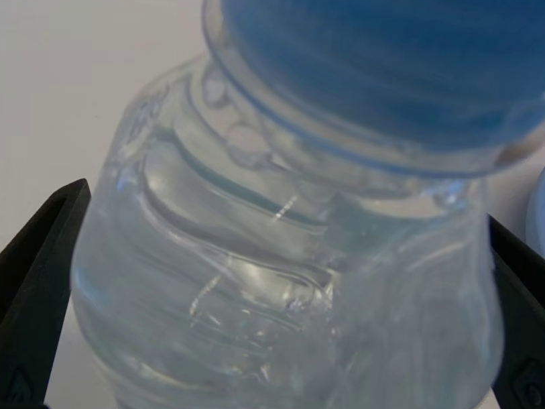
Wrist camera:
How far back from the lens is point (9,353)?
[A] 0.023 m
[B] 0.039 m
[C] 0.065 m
[C]
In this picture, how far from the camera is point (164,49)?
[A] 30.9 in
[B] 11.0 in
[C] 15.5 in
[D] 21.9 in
[B]
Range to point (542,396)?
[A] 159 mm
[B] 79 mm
[B]
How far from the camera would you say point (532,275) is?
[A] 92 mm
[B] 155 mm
[A]
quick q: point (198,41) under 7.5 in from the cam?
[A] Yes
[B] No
[B]
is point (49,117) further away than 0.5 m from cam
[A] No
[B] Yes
[A]
